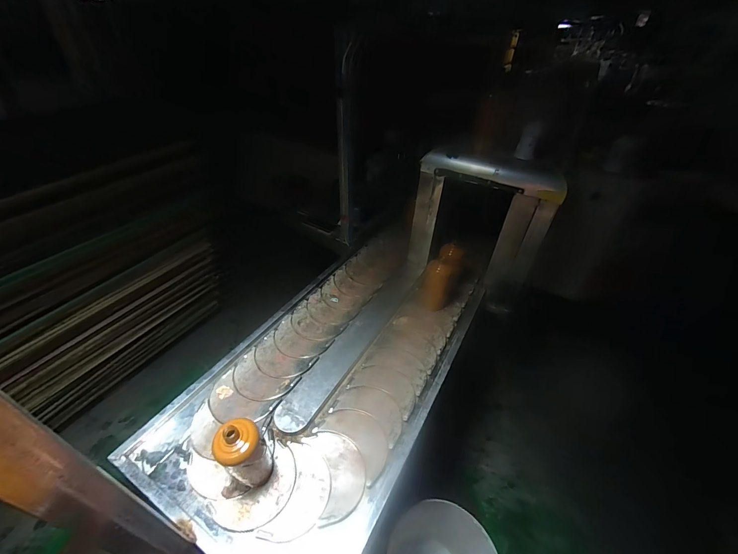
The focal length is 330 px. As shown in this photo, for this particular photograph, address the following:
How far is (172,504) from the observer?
0.64 meters

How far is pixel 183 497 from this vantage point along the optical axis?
2.178 ft

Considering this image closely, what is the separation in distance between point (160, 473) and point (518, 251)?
111.1 cm

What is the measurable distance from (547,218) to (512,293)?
0.31 meters

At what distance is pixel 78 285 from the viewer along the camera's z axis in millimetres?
1271

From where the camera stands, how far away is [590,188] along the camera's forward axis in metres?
1.14

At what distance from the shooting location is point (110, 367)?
146.2 cm

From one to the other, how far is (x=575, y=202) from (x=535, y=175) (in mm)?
419

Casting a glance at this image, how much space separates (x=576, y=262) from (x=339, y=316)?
0.99m

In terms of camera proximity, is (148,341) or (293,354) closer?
(293,354)

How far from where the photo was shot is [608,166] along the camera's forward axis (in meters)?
1.08

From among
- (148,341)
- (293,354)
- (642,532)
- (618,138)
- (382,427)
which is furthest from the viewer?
(148,341)

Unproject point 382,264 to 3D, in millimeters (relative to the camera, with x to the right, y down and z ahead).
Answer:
(54, -46, 1271)

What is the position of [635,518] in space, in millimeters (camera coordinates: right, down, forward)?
(988, 896, 1213)

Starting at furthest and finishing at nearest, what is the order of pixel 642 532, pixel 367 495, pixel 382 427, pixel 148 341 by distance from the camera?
pixel 148 341, pixel 642 532, pixel 382 427, pixel 367 495

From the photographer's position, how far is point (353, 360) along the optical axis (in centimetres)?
92.5

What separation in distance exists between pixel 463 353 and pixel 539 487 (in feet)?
1.96

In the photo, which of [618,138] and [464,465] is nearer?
[618,138]

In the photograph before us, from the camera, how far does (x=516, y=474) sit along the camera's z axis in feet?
4.48

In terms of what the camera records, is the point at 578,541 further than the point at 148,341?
No

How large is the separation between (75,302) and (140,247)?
330 millimetres

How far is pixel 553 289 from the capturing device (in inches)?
56.70

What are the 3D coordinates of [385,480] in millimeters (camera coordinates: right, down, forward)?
(35, 427, 687)
